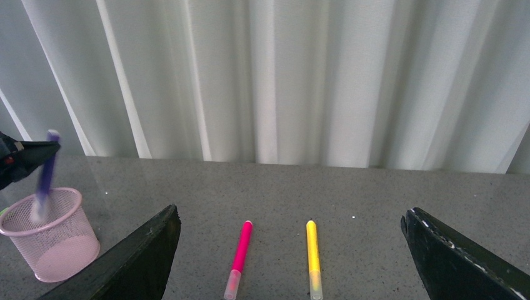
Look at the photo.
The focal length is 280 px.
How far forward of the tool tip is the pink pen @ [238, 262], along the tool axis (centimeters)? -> 19.0 cm
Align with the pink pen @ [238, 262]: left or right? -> Left
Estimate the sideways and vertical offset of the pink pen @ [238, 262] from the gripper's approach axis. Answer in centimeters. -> Left 5.1 cm, down 26.5 cm
